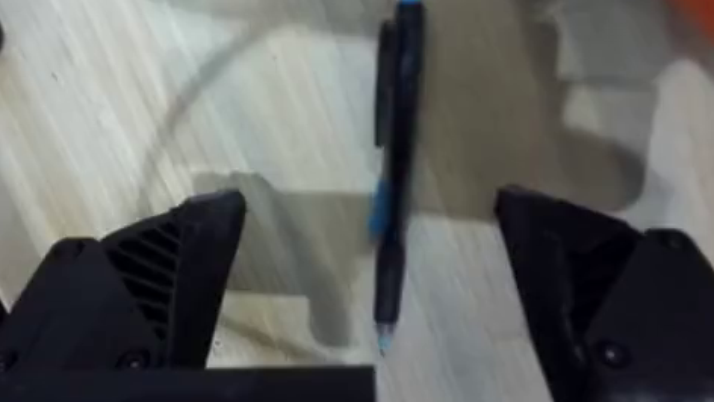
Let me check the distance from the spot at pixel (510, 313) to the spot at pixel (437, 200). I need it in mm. It's about 57 mm.
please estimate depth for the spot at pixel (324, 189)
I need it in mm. I'd say 224 mm.
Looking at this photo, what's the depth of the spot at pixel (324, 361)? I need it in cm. Maybe 25.4 cm.
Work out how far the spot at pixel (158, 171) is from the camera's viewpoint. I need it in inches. 9.3 in or so.
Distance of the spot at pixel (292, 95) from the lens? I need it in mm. It's 213 mm away.
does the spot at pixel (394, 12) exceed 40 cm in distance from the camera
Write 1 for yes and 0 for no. 0
